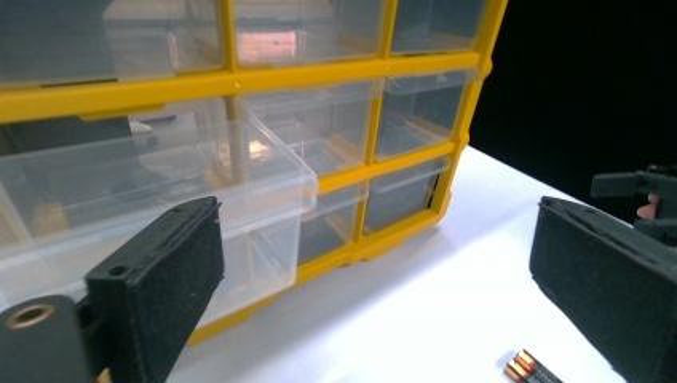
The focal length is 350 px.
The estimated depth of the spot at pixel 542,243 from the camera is 4 inches.
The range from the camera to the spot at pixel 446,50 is 12 inches.
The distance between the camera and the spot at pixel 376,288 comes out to 14 inches.
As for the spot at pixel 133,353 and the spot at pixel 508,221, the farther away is the spot at pixel 508,221.
